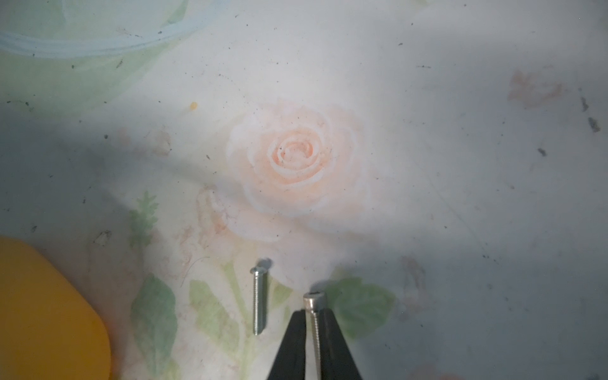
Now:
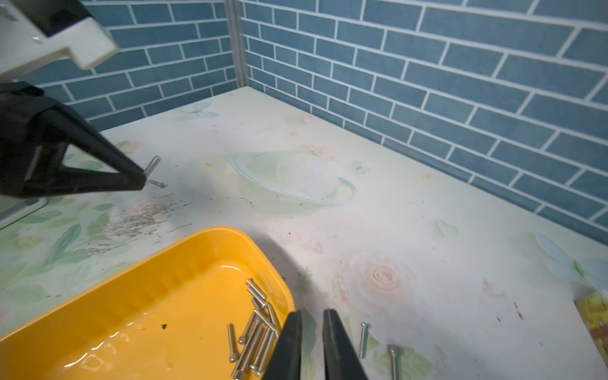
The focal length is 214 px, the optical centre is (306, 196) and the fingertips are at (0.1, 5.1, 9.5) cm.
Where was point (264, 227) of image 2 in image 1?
[58, 145]
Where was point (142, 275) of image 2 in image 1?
out of view
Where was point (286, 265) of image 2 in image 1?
[107, 205]
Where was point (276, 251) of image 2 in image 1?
[88, 185]
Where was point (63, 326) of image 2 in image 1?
out of view
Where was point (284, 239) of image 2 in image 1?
[97, 153]
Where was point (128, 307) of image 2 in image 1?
out of view
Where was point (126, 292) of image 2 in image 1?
out of view
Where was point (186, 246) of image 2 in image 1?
out of view
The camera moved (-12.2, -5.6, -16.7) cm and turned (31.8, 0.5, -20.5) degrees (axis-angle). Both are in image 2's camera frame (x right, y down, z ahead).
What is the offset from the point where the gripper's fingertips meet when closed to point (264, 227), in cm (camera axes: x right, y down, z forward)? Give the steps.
In image 1: (58, 145)
Lens distortion: small
Corrected for the turn = (58, 145) rotated by (-31.8, -0.5, 20.5) degrees = (85, 184)
Disparity in x = 85 − 264 = -179 px
Pixels from centre = 85 − 306 = -221 px
Depth = (focal length × move right − pixels from centre × move ahead) / disparity = (214 × (-12.2) − (-221) × (-16.7)) / (-179) = (-2610.8 − 3690.7) / (-179) = -6301.5 / (-179) = 35.2 cm
Right of the camera ≈ -7.0 cm
Down from the camera ≈ 4.7 cm
From the fingertips = (right, down, depth) − fingertips = (-7.0, 4.7, 35.2) − (0.1, 5.1, 9.5) = (-7.1, -0.4, 25.7) cm
Between the fingers? no
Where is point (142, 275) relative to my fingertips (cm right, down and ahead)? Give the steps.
In image 1: out of view, so can't triangulate
Depth by eye ≈ 23.3 cm
Right of the camera ≈ -18.1 cm
Down from the camera ≈ 8.0 cm
From the fingertips = (right, down, depth) − fingertips = (-18.1, 8.0, 23.3) − (0.1, 5.1, 9.5) = (-18.2, 2.9, 13.8) cm
Between the fingers? no
